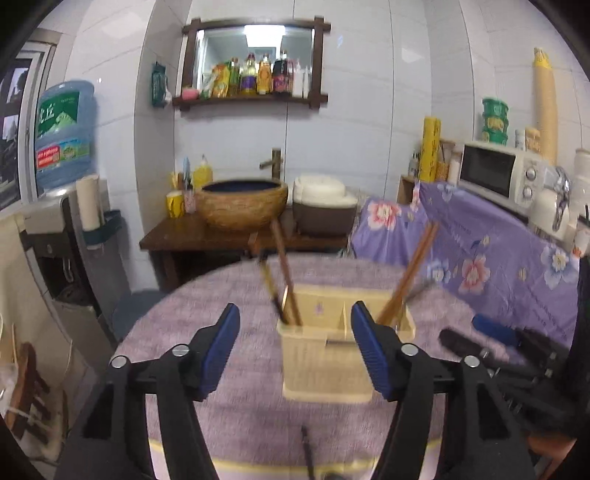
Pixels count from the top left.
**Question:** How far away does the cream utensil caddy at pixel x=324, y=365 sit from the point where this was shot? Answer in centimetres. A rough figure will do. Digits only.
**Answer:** 23

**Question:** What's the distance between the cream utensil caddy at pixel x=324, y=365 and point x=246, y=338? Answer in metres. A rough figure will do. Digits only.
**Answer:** 0.19

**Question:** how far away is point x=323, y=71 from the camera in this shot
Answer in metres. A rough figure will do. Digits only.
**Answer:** 0.91

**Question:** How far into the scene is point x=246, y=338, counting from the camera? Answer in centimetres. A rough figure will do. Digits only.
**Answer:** 37

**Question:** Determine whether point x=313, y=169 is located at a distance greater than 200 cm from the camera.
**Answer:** nope

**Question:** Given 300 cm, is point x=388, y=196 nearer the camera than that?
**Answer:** yep

